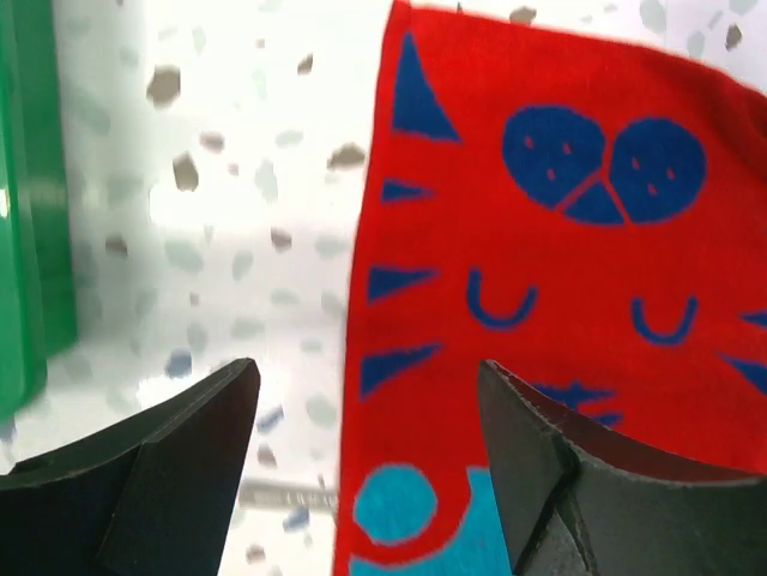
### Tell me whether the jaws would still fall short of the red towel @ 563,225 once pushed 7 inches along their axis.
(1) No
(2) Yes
(1)

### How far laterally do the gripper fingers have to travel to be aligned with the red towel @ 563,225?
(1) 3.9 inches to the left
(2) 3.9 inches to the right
(2)

